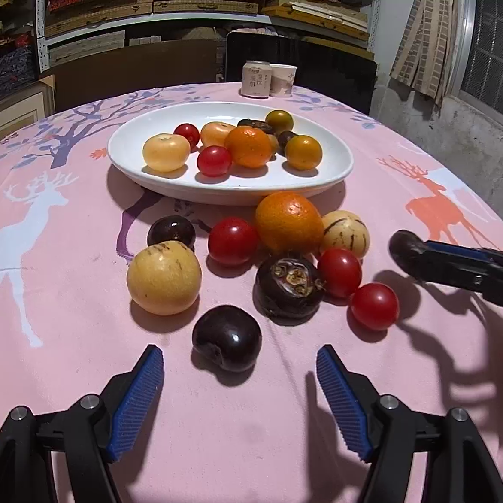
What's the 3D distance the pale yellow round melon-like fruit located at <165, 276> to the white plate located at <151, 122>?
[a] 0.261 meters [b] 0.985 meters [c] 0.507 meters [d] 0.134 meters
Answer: [a]
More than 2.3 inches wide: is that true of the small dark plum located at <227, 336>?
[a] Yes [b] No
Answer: [b]
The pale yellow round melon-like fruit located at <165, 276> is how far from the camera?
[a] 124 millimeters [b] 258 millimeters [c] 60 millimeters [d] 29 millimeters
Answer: [a]
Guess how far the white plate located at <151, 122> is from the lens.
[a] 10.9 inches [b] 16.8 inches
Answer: [a]
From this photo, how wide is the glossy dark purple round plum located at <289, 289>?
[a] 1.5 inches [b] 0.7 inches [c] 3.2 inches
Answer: [a]
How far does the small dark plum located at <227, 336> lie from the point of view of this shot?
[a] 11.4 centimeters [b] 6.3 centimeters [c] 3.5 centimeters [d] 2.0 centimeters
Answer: [a]
